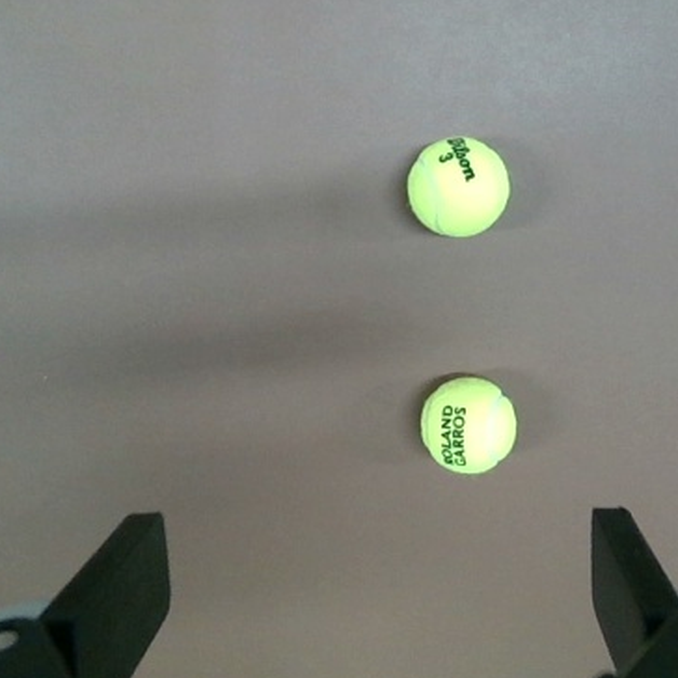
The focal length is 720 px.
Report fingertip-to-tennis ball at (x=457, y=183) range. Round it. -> 32 centimetres
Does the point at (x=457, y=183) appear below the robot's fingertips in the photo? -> no
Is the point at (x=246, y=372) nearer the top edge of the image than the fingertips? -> yes
